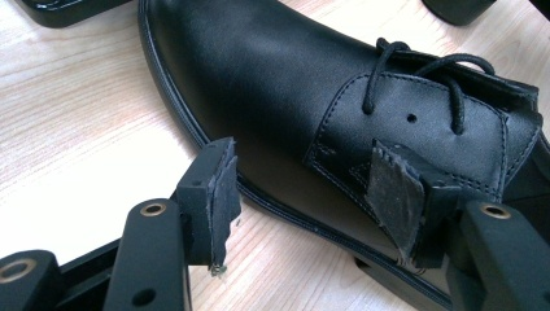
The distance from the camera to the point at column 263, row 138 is 134 millimeters.
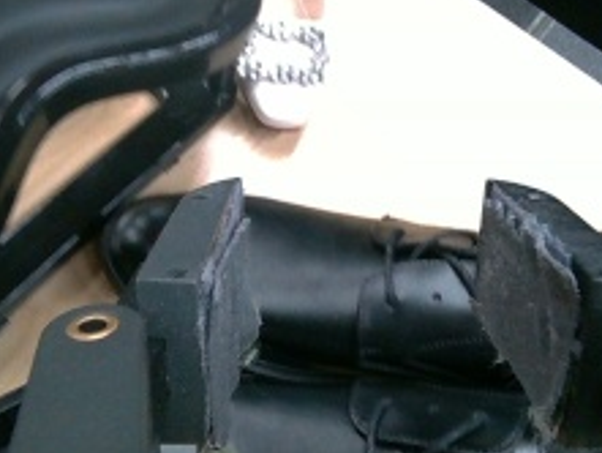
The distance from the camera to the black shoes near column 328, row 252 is 295 millimeters.
